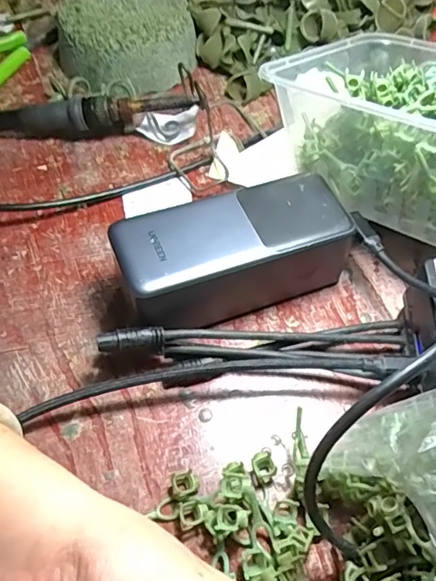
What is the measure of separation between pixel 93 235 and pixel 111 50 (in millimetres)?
154

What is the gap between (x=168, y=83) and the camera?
427 mm

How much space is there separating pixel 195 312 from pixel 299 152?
0.421 feet

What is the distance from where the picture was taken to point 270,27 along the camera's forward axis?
423 mm

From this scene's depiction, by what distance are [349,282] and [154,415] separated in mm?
145

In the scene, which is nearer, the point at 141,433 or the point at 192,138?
the point at 141,433

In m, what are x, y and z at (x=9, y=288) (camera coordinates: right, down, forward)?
(-0.123, -0.001, 0.316)

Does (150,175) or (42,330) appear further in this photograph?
(150,175)

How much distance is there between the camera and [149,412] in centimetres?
27.4

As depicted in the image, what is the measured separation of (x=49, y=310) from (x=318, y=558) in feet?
0.645

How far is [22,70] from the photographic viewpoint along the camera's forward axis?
1.405ft

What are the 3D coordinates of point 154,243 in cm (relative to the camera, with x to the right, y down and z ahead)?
(-3.3, -2.4, 27.3)

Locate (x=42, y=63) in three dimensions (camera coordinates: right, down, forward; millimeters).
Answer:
(-143, -185, 440)

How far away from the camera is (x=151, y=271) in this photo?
26.5 cm

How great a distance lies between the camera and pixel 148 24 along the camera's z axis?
404 mm

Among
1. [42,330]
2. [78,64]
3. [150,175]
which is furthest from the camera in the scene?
[78,64]

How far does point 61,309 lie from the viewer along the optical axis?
0.309m

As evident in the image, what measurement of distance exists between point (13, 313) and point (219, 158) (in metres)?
0.174

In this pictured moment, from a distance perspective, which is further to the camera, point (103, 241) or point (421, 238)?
point (103, 241)

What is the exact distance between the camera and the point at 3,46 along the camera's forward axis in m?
0.445

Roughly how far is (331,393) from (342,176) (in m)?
0.132

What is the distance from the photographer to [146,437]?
26.6 centimetres

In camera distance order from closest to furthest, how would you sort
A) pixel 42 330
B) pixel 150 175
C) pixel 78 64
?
pixel 42 330 → pixel 150 175 → pixel 78 64
